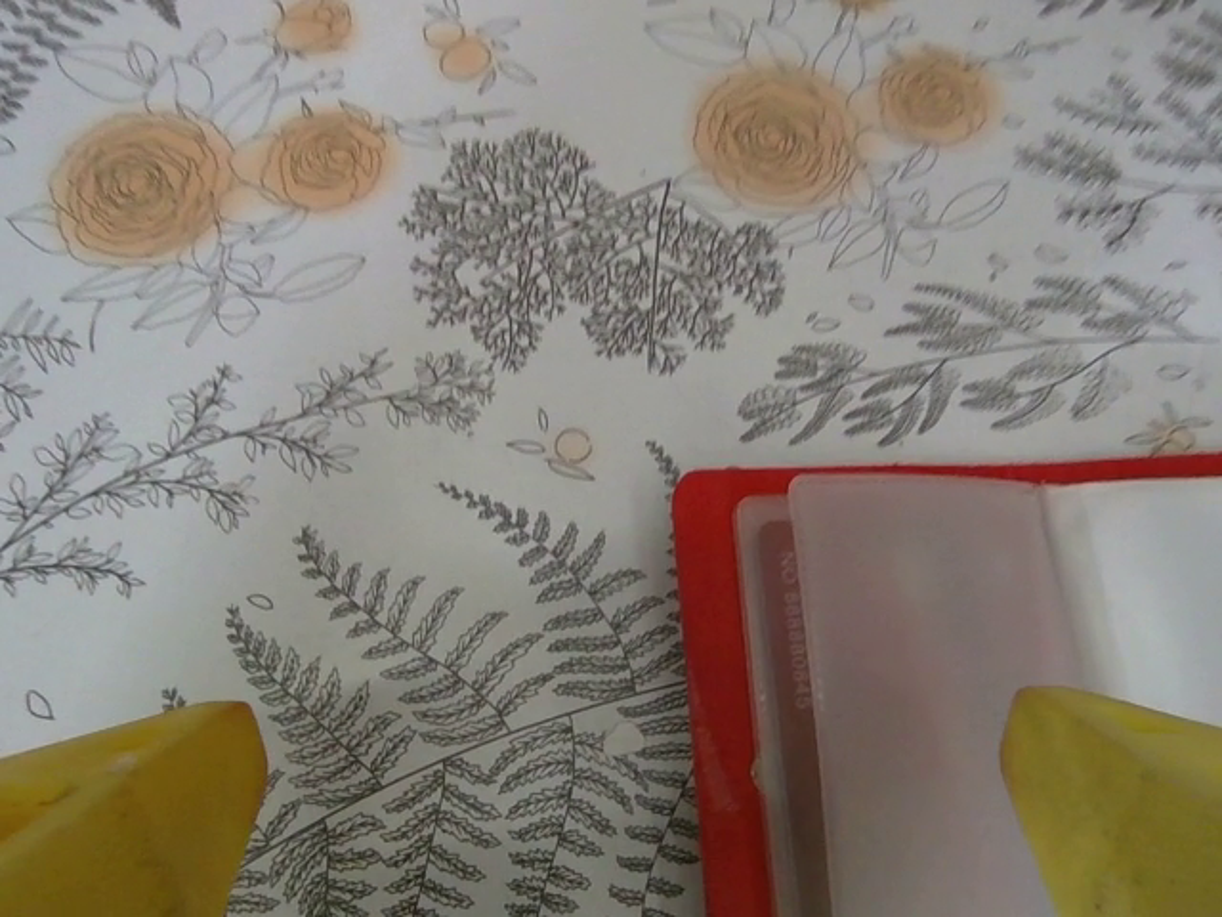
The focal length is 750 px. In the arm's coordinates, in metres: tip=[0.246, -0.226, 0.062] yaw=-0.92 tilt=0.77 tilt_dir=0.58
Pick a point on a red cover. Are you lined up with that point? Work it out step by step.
Red cover: pixel (736, 877)
Spot straight below the gripper: (613, 722)
Gap right in the picture ≈ 0.020 m
Gap up in the picture ≈ -0.025 m
Picture right, in the arm's axes = (cos(yaw), sin(yaw)) = (cos(-0.92), sin(-0.92)) = (0.606, -0.796)
Picture up, in the arm's axes = (-sin(yaw), cos(yaw)) = (0.796, 0.606)
Move = gap right × picture right + gap up × picture up = 0.020 × (0.606, -0.796) + (-0.025) × (0.796, 0.606) = (-0.008, -0.031) m
Goal = tip + move = (0.246, -0.226) + (-0.008, -0.031) = (0.238, -0.257) m
Length of the move = √((-0.008)² + (-0.031)²) = 0.032 m
Lined up (within 0.02 m)? 0.032 ≥ 0.02, so no
